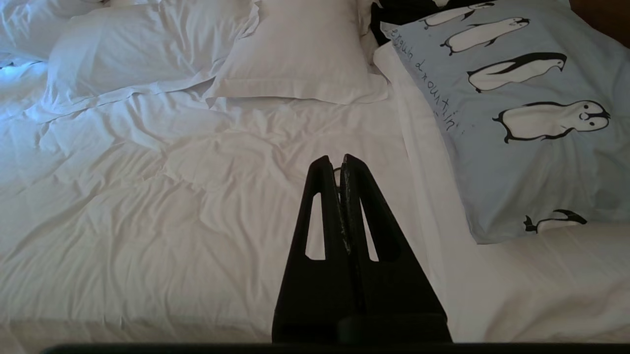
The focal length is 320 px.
- Which is nearer in depth, the spot at <96, 252> or the pillow seen at <521, 123>?
= pillow seen at <521, 123>
- what depth is the spot at <242, 102> at
[cm]
= 90.4
- What is the depth value of the spot at <259, 44>? [cm]
= 83.5
- What distance is the spot at <523, 176> from the camera at? [cm]
= 38.5
- What's the distance to the spot at <174, 25> from the camera position? [cm]
= 95.3
- What's the camera depth reading for the spot at <396, 171>? [cm]
= 67.0
- Give the depth of the spot at <406, 81> relative to the camera. [cm]
= 77.1
- Between the spot at <406, 81> and the pillow seen at <521, 123>, how far is it? [cm]
= 39.4
